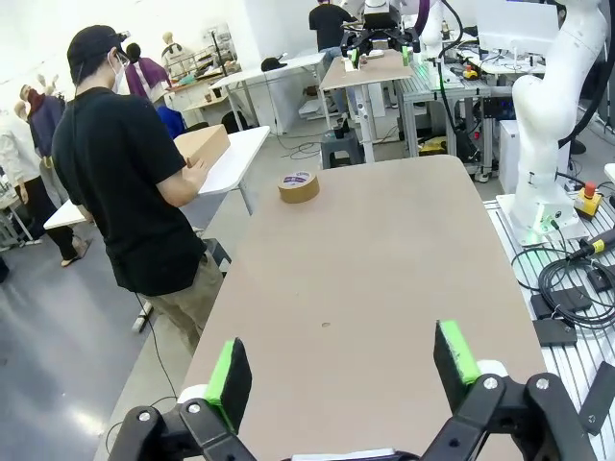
The distance between the lens and the black shirt seen at [126, 173] is 2.4 ft.
Seen from the camera, the point at [311, 226] lies at a depth of 2.7 ft.
The point at [165, 60] appears at a camera distance of 13.5 ft.
The z-distance from the camera to the point at [202, 112] is 12.6 ft.
